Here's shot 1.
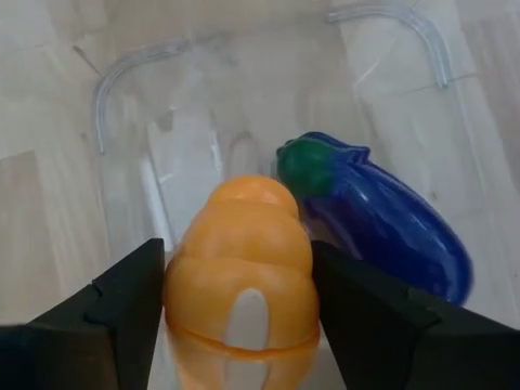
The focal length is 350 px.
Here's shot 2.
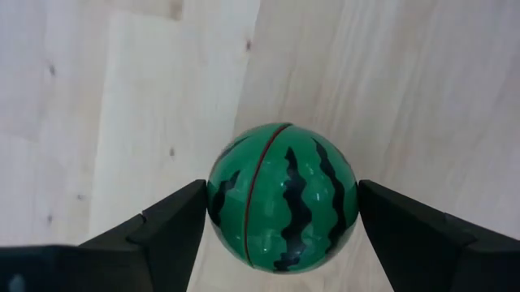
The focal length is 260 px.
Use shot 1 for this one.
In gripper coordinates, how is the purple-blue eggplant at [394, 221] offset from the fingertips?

The fingertips need to go 4.1 centimeters right, 1.6 centimeters up and 0.7 centimeters back.

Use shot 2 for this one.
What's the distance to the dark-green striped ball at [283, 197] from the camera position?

Estimated at 8.8 centimeters.

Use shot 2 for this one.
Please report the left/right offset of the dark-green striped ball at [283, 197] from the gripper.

0.3 centimeters left or so.

